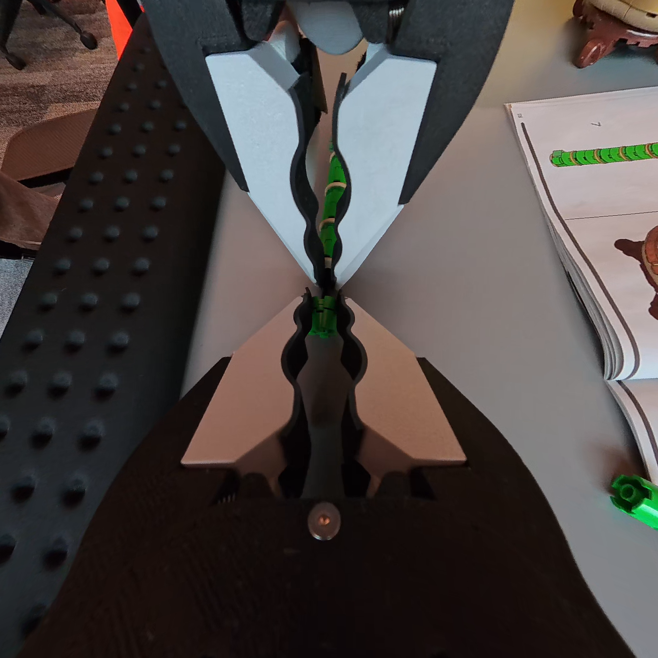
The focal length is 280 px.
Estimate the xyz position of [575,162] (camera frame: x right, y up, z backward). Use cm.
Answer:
(15.7, 10.6, -17.5)

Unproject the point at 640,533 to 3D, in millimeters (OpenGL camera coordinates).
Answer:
(130, -85, -115)

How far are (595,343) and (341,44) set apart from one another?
173 millimetres

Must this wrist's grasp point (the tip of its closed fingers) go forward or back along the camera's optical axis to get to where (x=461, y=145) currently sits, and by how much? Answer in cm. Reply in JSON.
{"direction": "forward", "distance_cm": 3.5}

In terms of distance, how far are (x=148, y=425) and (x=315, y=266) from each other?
110mm

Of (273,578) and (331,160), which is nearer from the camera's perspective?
(273,578)

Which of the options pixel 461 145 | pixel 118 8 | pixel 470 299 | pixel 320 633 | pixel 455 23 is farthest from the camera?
pixel 118 8

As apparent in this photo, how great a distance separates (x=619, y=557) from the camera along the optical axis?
0.113 meters

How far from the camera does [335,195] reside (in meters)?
0.161

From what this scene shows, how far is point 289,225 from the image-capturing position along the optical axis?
0.119 meters

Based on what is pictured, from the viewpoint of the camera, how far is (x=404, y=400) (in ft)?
0.259

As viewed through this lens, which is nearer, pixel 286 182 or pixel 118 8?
pixel 286 182

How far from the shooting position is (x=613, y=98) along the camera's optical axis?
18.9 centimetres

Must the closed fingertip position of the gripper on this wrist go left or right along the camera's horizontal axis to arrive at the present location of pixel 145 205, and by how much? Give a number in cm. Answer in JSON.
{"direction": "left", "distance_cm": 10.9}

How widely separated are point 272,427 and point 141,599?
3.6 cm

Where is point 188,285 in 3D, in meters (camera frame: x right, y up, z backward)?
(-0.081, 0.025, -0.159)

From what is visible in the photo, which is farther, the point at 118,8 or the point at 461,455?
the point at 118,8

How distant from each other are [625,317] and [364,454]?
15.0cm

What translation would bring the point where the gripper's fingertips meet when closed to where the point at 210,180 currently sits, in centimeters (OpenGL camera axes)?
(-7.7, 8.5, -2.9)

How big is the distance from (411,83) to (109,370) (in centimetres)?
16.7

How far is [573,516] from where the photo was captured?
0.119 m

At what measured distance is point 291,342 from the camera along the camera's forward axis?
0.102 metres

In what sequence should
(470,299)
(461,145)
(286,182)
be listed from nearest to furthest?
(286,182) < (470,299) < (461,145)

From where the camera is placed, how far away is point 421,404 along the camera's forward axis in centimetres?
7.8

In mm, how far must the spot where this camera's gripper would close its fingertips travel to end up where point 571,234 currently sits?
145

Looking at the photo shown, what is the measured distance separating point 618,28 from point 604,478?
0.276m

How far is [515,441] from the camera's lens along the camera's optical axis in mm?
130
